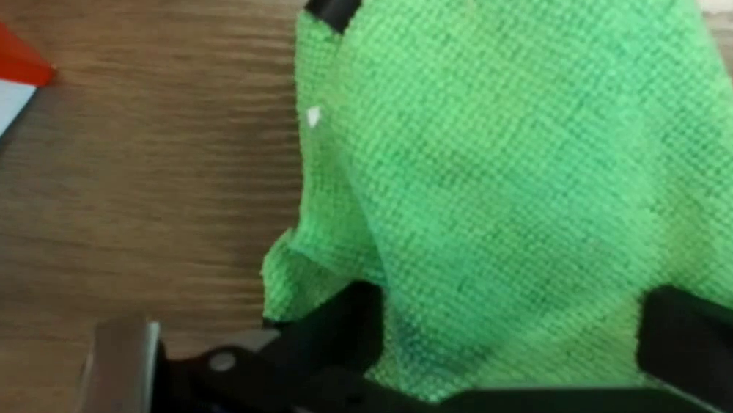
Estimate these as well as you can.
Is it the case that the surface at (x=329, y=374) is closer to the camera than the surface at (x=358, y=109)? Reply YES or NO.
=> YES
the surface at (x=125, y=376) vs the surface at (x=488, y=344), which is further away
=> The surface at (x=488, y=344)
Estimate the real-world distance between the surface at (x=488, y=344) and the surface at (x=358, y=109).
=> 7.0 cm
